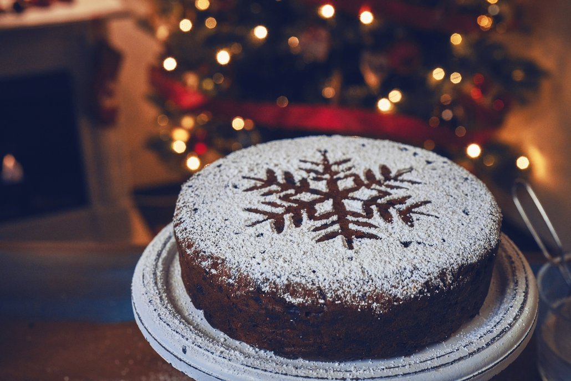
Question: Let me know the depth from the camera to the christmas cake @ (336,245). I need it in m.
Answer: 0.543 m.

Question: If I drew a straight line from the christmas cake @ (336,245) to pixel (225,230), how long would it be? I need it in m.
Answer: 0.082 m.

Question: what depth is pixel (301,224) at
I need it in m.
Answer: 0.564 m.

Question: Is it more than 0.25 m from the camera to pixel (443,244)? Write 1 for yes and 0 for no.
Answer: 1

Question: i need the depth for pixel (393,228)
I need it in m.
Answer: 0.559 m.

